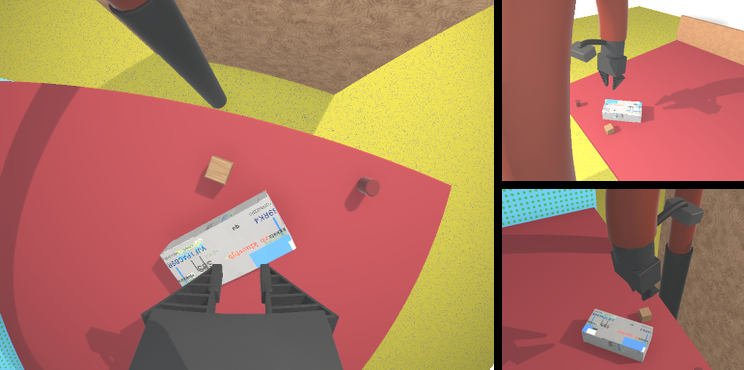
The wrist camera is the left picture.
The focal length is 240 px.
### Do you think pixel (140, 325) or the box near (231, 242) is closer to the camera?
box near (231, 242)

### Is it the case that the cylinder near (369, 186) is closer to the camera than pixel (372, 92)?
yes

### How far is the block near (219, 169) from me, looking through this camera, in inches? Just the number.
11.1

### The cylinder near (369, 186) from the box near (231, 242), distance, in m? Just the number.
0.182

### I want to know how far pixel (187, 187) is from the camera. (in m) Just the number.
0.313

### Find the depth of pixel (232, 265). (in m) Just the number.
0.279

